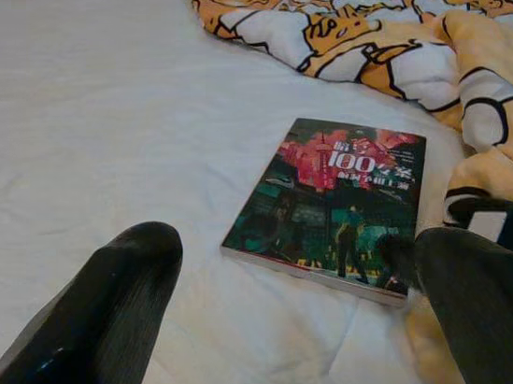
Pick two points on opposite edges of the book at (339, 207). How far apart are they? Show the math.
True size ≈ 14.0 cm
Edge pixels: (251, 193), (416, 219)
Size in the image = √((416 − 251)² + (219 − 193)²) = 167 px
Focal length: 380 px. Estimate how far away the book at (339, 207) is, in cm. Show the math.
Depth = focal length × true size ÷ size in the image = 380 × 14.0 ÷ 167 = 31.9 cm
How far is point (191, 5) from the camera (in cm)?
71.4
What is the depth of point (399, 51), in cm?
44.6
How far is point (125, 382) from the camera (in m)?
0.073
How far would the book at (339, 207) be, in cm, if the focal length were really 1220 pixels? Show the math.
Depth = focal length × true size ÷ size in the image = 1220 × 14.0 ÷ 167 = 102.3 cm
